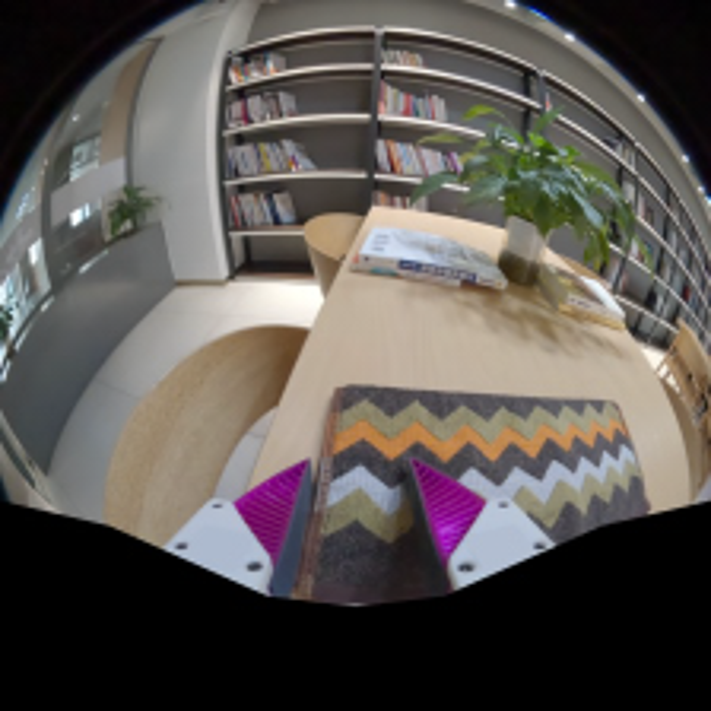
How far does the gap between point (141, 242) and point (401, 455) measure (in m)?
2.295

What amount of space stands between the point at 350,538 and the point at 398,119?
1860 millimetres

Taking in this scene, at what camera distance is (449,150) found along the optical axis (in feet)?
4.748

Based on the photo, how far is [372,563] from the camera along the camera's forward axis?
13.3 cm

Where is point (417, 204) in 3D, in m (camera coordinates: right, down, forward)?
(0.415, -1.015, 1.657)

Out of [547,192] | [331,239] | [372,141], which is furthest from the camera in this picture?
[372,141]

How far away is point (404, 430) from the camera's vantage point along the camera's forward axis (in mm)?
211

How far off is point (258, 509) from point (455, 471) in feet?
0.473

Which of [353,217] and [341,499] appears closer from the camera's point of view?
[341,499]

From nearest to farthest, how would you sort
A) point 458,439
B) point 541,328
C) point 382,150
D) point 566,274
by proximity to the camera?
point 458,439, point 541,328, point 566,274, point 382,150

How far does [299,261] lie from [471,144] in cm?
168.1

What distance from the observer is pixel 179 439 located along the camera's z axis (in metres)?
0.284

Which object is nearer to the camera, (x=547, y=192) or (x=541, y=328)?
(x=547, y=192)

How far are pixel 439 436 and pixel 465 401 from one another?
0.157ft

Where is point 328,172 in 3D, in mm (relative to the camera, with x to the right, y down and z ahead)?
(-176, -1154, 1488)

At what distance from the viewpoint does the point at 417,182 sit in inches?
64.32

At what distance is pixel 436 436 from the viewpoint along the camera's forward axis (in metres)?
0.207

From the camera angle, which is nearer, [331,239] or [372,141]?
[331,239]

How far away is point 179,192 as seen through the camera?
58.04 inches

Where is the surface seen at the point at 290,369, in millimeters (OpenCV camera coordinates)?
(-100, 23, 417)

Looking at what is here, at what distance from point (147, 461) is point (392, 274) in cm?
45.2

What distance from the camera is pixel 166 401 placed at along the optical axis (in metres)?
0.277

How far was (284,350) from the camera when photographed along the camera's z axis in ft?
1.313
